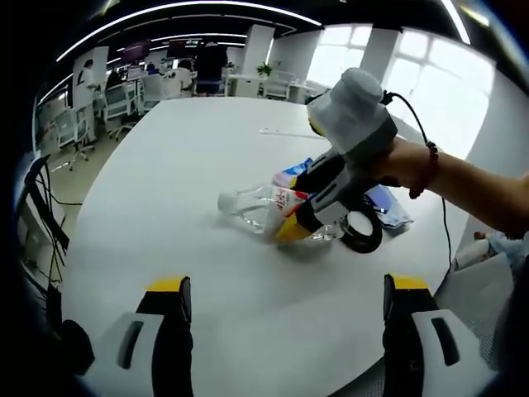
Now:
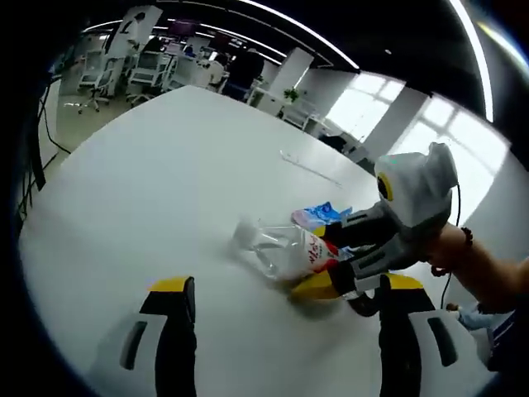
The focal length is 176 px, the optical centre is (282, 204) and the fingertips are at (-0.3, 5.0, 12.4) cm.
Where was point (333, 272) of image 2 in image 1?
[299, 213]
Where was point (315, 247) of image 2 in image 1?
[282, 197]
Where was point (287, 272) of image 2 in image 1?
[269, 225]
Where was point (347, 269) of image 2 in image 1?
[309, 206]
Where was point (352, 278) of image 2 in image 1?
[313, 213]
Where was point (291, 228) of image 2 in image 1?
[264, 188]
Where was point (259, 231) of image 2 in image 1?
[237, 198]
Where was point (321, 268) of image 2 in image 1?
[291, 212]
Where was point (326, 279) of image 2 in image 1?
[296, 221]
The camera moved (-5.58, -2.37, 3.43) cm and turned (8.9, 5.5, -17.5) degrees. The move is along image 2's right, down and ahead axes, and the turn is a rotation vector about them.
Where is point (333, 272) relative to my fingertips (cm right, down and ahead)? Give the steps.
In image 1: (299, 213)
Lens distortion: too large to triangulate
Estimated depth ≈ 15.0 cm
Right of the camera ≈ 4.7 cm
Down from the camera ≈ 6.3 cm
From the fingertips = (right, down, depth) - fingertips = (4.7, 6.3, 15.0) - (-0.3, 5.0, 12.4) = (5.0, 1.3, 2.6) cm
Between the fingers? no
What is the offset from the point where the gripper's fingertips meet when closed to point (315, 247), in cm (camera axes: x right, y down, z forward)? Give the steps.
In image 1: (282, 197)
Lens distortion: small
Without the rotation = (282, 197) rotated by (-8.9, -5.5, 17.5) degrees = (263, 222)
Shift in x = 263 - 315 = -52 px
Pixels from centre = 263 - 282 = -19 px
Depth = (focal length × move right - pixels from centre × move ahead) / shift = (176 × (-5.58) - (-19) × 3.43) / (-52) = (-982.08 - (-65.17)) / (-52) = -916.91 / (-52) = 17.6 cm
Right of the camera ≈ 3.4 cm
Down from the camera ≈ 4.5 cm
From the fingertips = (right, down, depth) - fingertips = (3.4, 4.5, 17.6) - (-0.3, 5.0, 12.4) = (3.7, -0.5, 5.2) cm
Between the fingers? no
